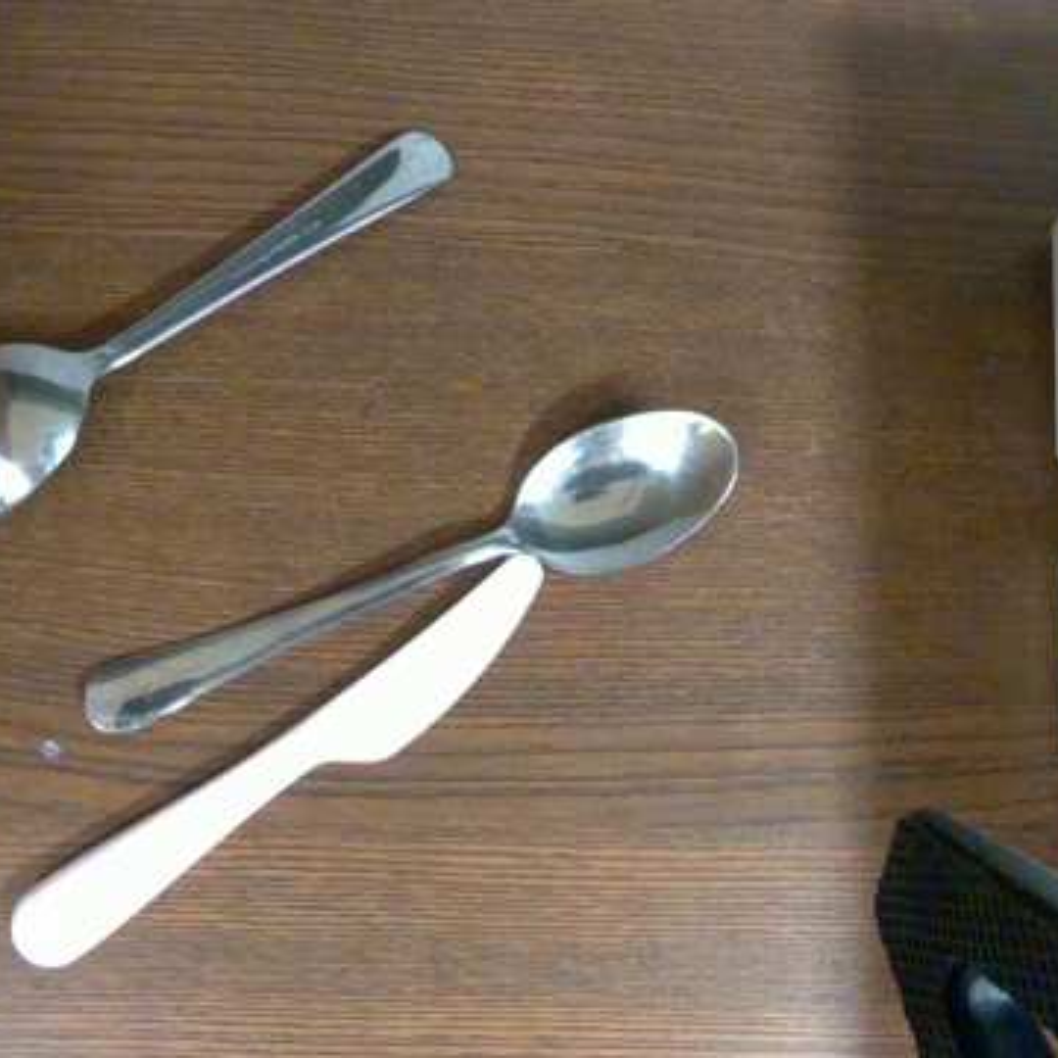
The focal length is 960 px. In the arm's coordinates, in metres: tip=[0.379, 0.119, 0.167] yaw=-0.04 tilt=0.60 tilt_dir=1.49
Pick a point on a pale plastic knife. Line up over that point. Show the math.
Pale plastic knife: at (360, 730)
Where the gripper would land: (416, 737)
Error right in the picture ≈ -0.016 m
Error up in the picture ≈ 0.001 m
Picture right, in the arm's axes = (cos(yaw), sin(yaw)) = (cos(-0.04), sin(-0.04)) = (0.999, -0.040)
Picture up, in the arm's axes = (-sin(yaw), cos(yaw)) = (0.040, 0.999)
Move = error right × picture right + error up × picture up = -0.016 × (0.999, -0.040) + 0.001 × (0.040, 0.999) = (-0.016, 0.002) m
Goal = tip + move = (0.379, 0.119) + (-0.016, 0.002) = (0.363, 0.121) m
Distance to move = √((-0.016)² + 0.002²) = 0.016 m
Lined up before moving (within 0.02 m)? 0.016 < 0.02, so yes
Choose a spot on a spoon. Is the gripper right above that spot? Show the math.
Spoon: at (633, 480)
Where the gripper would land: (416, 737)
Error right in the picture ≈ 0.062 m
Error up in the picture ≈ 0.074 m
Picture right, in the arm's axes = (cos(yaw), sin(yaw)) = (cos(-0.04), sin(-0.04)) = (0.999, -0.040)
Picture up, in the arm's axes = (-sin(yaw), cos(yaw)) = (0.040, 0.999)
Move = error right × picture right + error up × picture up = 0.062 × (0.999, -0.040) + 0.074 × (0.040, 0.999) = (0.065, 0.071) m
Goal = tip + move = (0.379, 0.119) + (0.065, 0.071) = (0.444, 0.190) m
Distance to move = √(0.065² + 0.071²) = 0.096 m
Lined up (within 0.02 m)? 0.096 ≥ 0.02, so no
